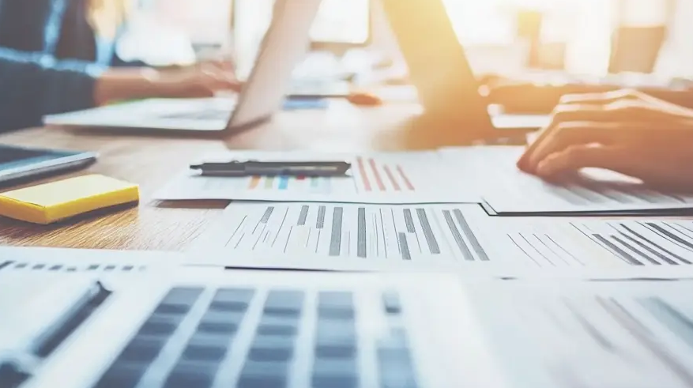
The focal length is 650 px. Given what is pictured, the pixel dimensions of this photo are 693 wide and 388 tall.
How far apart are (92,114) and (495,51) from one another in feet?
8.79

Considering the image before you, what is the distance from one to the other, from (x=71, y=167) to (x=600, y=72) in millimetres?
3701

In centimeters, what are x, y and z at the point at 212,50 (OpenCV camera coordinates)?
(-71, -76, 340)

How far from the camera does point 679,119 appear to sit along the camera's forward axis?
0.66 metres

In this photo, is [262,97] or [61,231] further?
[262,97]

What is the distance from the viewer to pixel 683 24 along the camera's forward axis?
395cm

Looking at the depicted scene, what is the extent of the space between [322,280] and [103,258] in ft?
0.44

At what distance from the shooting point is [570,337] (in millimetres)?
289

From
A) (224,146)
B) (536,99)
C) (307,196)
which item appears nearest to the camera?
(307,196)

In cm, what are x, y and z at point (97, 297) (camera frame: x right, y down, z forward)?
(-12, 5, 32)

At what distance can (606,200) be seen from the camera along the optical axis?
547 millimetres

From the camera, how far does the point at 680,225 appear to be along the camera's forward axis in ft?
1.55

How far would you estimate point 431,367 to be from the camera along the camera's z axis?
26 centimetres

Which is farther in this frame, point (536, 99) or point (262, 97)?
point (536, 99)

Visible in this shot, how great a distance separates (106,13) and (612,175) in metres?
1.82

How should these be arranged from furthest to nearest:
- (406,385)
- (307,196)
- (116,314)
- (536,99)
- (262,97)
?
(536,99) → (262,97) → (307,196) → (116,314) → (406,385)

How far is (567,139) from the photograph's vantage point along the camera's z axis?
0.66 metres

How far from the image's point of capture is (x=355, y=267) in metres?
0.37

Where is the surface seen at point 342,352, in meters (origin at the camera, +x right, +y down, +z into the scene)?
(0.00, 0.06, 0.27)

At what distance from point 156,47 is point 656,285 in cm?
301

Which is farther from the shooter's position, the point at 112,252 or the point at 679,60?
the point at 679,60

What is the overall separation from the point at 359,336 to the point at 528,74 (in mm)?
1588

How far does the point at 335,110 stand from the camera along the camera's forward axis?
132 cm
